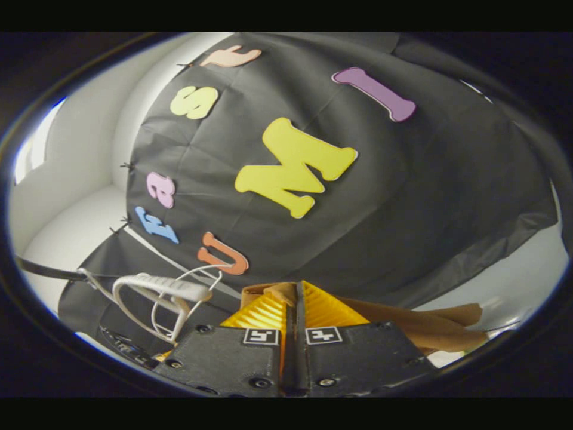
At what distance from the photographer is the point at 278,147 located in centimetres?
48.6

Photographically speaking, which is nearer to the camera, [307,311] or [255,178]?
[307,311]

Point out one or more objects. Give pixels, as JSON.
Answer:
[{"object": "white hanger", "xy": [159, 289]}, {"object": "brown garment", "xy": [416, 325]}]

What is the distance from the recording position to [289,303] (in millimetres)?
106

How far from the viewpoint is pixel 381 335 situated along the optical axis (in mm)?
55

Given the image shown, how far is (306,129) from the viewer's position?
440 millimetres

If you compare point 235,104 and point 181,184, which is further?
point 181,184

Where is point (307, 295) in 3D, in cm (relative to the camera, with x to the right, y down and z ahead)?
(1.5, 6.5, 11.8)

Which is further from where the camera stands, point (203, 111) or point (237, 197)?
point (237, 197)

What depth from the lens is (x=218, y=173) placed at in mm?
570

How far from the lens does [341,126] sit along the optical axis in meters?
0.419

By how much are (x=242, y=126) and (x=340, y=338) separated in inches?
21.82

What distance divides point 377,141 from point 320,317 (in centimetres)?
51.0

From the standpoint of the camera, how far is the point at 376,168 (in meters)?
0.474

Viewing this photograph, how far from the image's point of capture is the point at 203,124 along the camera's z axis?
45.9cm

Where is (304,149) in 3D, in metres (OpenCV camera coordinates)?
(0.048, -0.213, 0.479)

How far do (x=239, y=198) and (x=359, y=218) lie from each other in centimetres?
42.4

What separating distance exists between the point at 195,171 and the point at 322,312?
0.642 metres
